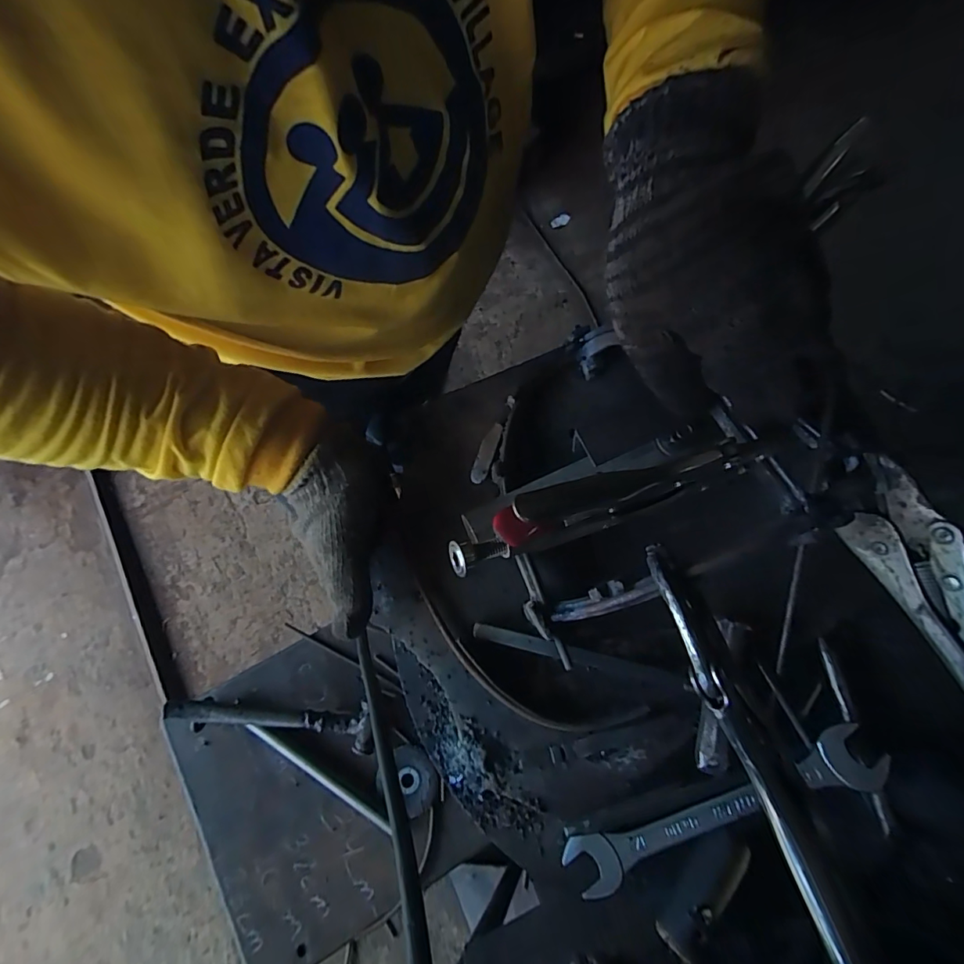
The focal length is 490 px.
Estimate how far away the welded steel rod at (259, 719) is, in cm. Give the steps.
Opposite edges: (163, 718), (370, 725)
Actual size across the line of sight ≈ 24.6 cm
Apparent size = √((370 - 163)² + (725 - 718)²) = 207 px
Distance from the camera = focal length × actual size / apparent size = 490 × 24.6 / 207 = 58.2 cm
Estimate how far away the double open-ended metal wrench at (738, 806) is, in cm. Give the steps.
Opposite edges: (596, 869), (888, 755)
Actual size across the line of sight ≈ 20.4 cm
Apparent size = √((888 - 596)² + (869 - 755)²) = 313 px
Distance from the camera = focal length × actual size / apparent size = 490 × 20.4 / 313 = 31.9 cm
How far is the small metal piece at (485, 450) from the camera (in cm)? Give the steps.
Opposite edges: (498, 423), (476, 484)
Actual size across the line of sight ≈ 4.9 cm
Apparent size = √((498 - 476)² + (484 - 423)²) = 65 px
Distance from the camera = focal length × actual size / apparent size = 490 × 4.9 / 65 = 36.9 cm
